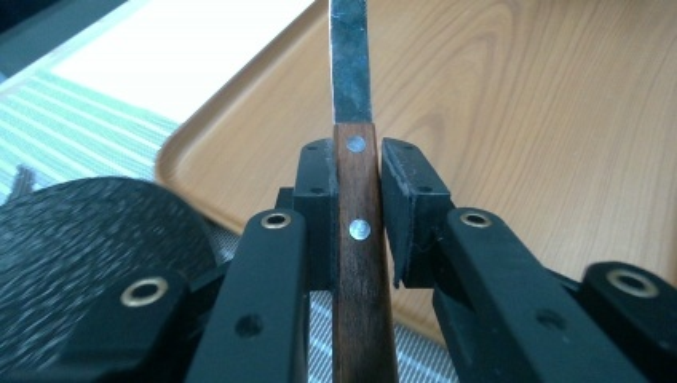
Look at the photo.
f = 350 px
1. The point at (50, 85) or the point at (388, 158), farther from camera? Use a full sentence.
In this photo, of the point at (50, 85) and the point at (388, 158), the more distant one is the point at (50, 85).
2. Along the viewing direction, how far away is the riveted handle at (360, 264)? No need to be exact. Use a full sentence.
The distance from the camera to the riveted handle at (360, 264) is 92 millimetres.
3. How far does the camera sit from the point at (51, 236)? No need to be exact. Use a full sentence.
From the viewpoint of this photo, the point at (51, 236) is 188 millimetres away.
